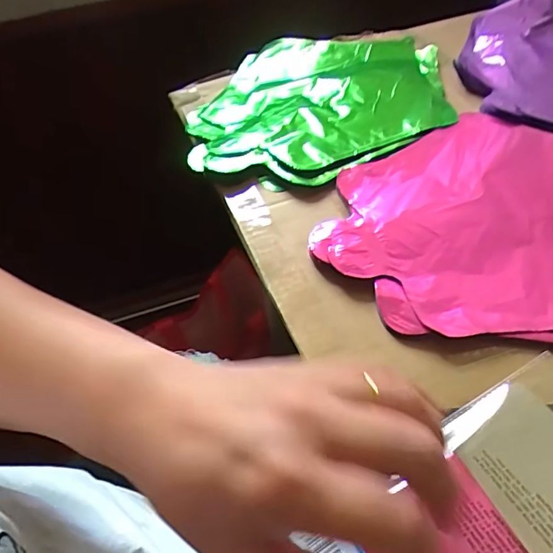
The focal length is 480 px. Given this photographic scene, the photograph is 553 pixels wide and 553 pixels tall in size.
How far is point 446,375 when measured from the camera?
0.281 m

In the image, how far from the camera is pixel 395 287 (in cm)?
31.7

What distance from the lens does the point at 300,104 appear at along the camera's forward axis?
0.481m

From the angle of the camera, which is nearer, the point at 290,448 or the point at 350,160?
the point at 290,448

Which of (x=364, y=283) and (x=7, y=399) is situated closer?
(x=7, y=399)

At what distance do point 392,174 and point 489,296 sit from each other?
0.458 ft

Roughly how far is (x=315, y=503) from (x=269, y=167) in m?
0.310

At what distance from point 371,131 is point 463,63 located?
16.2cm

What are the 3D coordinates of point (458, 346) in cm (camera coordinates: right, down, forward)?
(11.2, 4.3, 29.4)

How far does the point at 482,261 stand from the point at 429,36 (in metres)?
0.396

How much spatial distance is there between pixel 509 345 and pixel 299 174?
0.208 m

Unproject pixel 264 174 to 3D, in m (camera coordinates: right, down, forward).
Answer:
(-0.011, -0.088, 0.412)

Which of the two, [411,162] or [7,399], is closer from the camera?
[7,399]

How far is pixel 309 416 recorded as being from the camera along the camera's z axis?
164mm

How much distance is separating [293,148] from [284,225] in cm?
10.0

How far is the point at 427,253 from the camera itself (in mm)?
335

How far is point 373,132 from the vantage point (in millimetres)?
443

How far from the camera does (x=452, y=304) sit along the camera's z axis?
304 millimetres

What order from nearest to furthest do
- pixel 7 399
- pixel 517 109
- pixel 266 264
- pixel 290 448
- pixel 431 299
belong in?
pixel 290 448 → pixel 7 399 → pixel 431 299 → pixel 266 264 → pixel 517 109

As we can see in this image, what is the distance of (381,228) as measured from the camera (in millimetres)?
349

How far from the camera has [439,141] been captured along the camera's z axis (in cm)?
42.2

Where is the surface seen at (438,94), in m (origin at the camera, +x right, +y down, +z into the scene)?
(0.165, -0.187, 0.488)

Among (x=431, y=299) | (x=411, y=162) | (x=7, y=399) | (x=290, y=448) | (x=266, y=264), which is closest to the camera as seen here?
(x=290, y=448)
